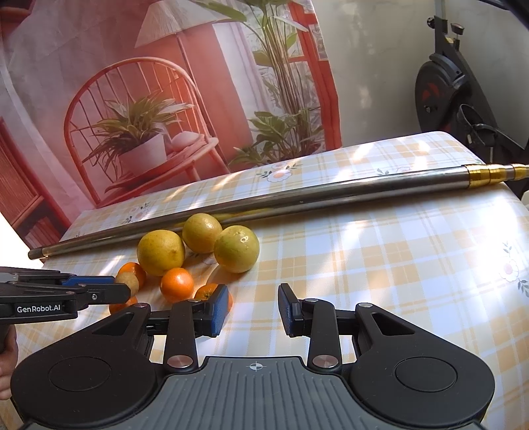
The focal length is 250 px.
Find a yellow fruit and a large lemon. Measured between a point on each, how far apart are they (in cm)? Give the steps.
Yellow fruit: pixel (160, 251), depth ≈ 26.1 cm
Large lemon: pixel (201, 230), depth ≈ 27.3 cm
Difference in the image plane ≈ 5.0 cm
Depth difference = 27.3 − 26.1 = 1.2 cm
Distance = √(difference in the image plane² + depth difference²) = √(5.0² + 1.2²) = 5.1 cm
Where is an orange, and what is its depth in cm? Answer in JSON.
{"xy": [177, 284], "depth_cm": 24.1}
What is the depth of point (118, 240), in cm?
37.2
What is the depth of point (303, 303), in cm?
10.8
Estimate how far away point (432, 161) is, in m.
0.28
